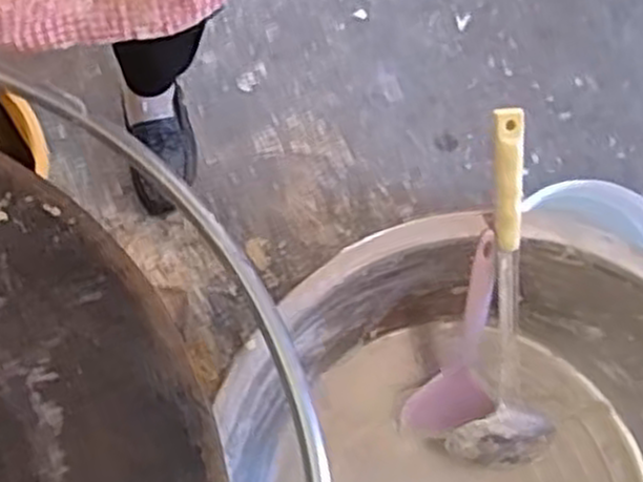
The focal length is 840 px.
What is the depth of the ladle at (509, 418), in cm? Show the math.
Edge pixels: (523, 111), (471, 462)
Physical size ≈ 33.1 cm
Apparent size = √((523 − 471)² + (462 − 111)²) = 355 px
Depth = focal length × physical size / apparent size = 840 × 33.1 / 355 = 78.3 cm
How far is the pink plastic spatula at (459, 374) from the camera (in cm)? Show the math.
Edge pixels: (492, 233), (403, 428)
Physical size ≈ 21.1 cm
Apparent size = √((492 − 403)² + (428 − 233)²) = 214 px
Depth = focal length × physical size / apparent size = 840 × 21.1 / 214 = 82.8 cm
